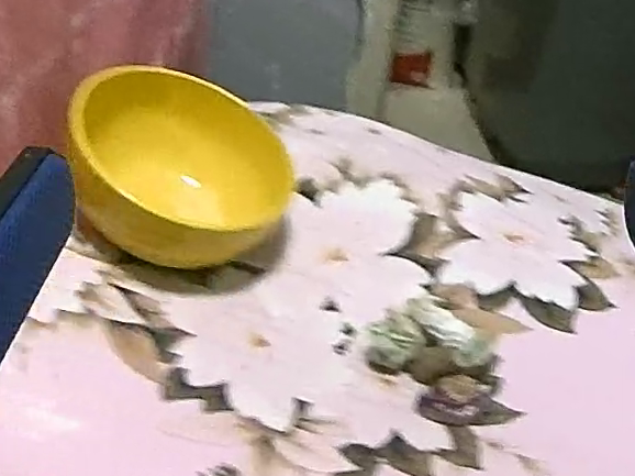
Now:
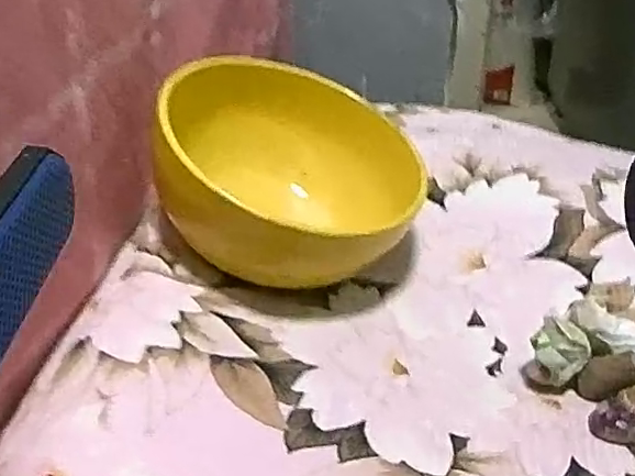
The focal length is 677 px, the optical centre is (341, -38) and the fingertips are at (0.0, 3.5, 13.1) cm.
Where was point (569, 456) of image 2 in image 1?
[392, 428]
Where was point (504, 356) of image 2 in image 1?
[351, 338]
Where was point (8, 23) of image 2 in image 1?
out of view
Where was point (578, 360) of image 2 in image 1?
[410, 348]
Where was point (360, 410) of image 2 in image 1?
[225, 373]
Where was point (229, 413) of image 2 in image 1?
[117, 367]
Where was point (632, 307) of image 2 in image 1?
[469, 306]
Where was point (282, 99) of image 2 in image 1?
[182, 102]
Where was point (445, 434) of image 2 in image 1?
[291, 398]
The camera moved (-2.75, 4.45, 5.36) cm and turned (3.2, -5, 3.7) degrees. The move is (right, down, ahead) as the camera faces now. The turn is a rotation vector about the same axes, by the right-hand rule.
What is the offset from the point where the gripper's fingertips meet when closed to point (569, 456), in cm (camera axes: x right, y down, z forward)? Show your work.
Same point in image 1: (392, 428)
Lens distortion: too large to triangulate
Depth ≈ 20.6 cm
Right of the camera ≈ 9.1 cm
Down from the camera ≈ 19.8 cm
Offset = (right, down, depth) − fingertips = (9.1, 19.8, 20.6) − (0.0, 3.5, 13.1) = (9.1, 16.3, 7.5) cm
Between the fingers? no
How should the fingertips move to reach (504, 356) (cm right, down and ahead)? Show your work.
Same point in image 1: (351, 338)
Lens distortion: too large to triangulate
Depth ≈ 27.1 cm
Right of the camera ≈ 7.6 cm
Down from the camera ≈ 18.5 cm
Offset = (right, down, depth) − fingertips = (7.6, 18.5, 27.1) − (0.0, 3.5, 13.1) = (7.6, 15.0, 14.0) cm
Between the fingers? no
